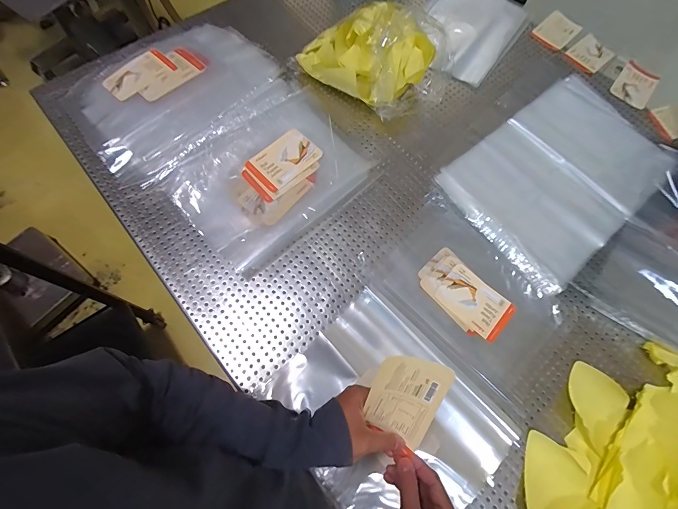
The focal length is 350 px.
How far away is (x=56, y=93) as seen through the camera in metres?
0.69

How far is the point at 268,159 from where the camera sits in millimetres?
666

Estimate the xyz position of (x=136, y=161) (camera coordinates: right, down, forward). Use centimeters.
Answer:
(-35.8, -16.4, 62.3)

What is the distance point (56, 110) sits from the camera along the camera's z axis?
0.68m

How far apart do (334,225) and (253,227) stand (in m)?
0.14

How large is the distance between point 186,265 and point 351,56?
50.5 centimetres

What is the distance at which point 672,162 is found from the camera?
72.3 centimetres

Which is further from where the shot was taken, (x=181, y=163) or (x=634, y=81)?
(x=634, y=81)

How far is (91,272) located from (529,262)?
5.005 feet

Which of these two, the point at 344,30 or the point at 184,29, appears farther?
the point at 184,29

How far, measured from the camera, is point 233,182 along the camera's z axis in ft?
2.10

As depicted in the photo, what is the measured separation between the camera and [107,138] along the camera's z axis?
62.2 cm

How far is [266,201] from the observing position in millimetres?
635

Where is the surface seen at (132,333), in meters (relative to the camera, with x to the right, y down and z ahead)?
(-0.740, 0.282, 1.252)

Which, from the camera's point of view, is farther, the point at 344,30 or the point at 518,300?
the point at 344,30

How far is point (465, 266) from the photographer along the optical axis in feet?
2.08

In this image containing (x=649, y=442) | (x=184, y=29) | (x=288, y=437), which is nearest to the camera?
(x=288, y=437)

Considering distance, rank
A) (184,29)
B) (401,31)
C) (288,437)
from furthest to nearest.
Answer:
(184,29) → (401,31) → (288,437)

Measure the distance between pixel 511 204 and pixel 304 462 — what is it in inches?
22.75

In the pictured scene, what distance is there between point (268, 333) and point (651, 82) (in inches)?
40.66

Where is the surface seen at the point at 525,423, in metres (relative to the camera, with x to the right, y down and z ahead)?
(0.299, 0.271, 0.546)

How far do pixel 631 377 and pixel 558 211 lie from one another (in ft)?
1.03

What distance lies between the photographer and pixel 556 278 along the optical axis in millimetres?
622
